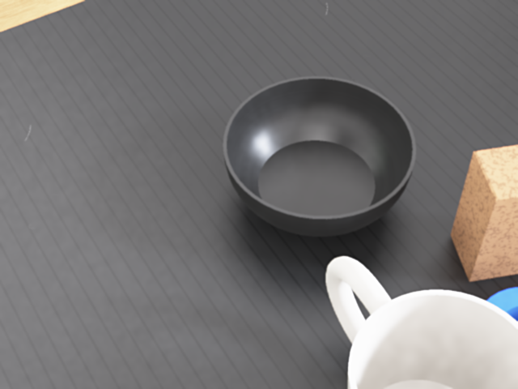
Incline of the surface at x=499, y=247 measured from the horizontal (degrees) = 90°
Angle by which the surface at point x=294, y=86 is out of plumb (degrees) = 3°
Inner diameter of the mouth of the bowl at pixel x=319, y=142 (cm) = 9.1cm
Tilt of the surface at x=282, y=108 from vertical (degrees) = 23°
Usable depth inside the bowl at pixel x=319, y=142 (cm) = 3.1cm
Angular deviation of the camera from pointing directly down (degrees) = 39°
